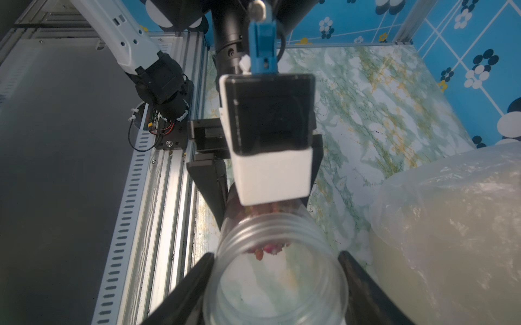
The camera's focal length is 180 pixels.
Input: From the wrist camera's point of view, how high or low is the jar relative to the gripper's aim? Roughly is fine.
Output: Down by 2 millimetres
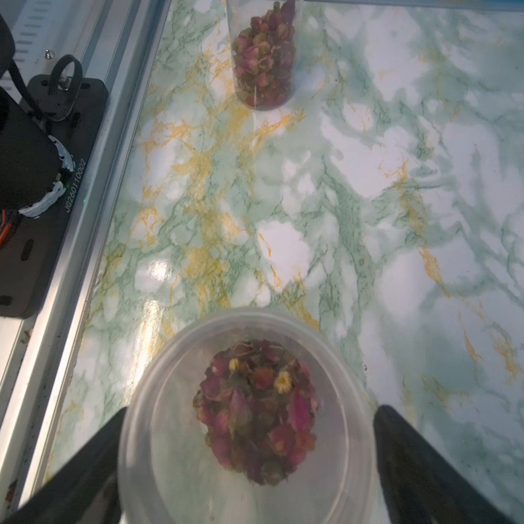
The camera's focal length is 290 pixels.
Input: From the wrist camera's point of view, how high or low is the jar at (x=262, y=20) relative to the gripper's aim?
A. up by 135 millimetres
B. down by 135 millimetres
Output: A
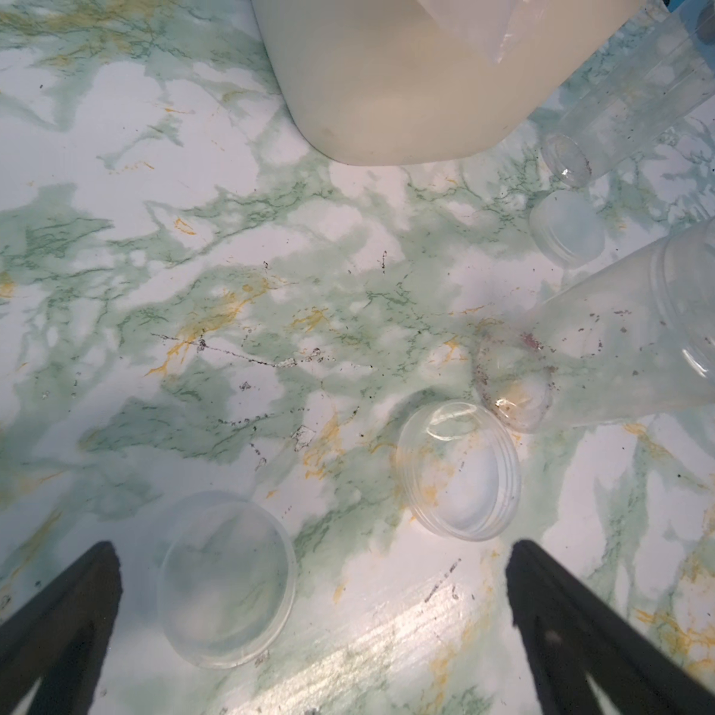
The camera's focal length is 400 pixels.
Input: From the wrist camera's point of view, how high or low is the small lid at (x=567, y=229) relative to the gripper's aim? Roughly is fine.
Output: Up by 20 millimetres
